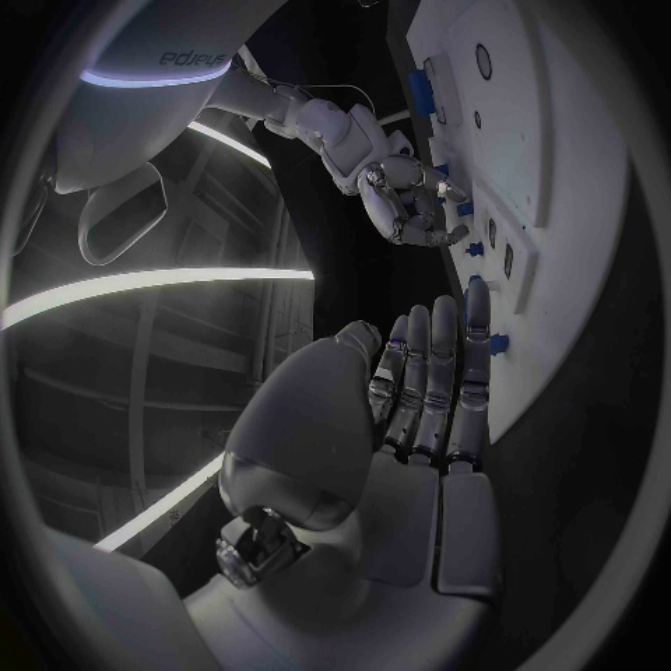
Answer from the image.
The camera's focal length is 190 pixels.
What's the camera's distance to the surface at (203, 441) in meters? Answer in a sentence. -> The camera sees the surface at (203, 441) at a depth of 1.66 m.
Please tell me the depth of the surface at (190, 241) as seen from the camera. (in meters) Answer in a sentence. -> The photo places the surface at (190, 241) at a depth of 1.73 m.
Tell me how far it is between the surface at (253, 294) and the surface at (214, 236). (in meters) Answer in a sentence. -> From the surface at (253, 294) to the surface at (214, 236) it is 0.80 m.
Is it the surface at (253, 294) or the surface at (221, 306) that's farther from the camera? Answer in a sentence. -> Out of the surface at (253, 294) and the surface at (221, 306), the one further from the camera is the surface at (253, 294).
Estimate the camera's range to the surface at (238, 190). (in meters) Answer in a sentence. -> From the viewpoint of this photo, the surface at (238, 190) is 2.21 m away.
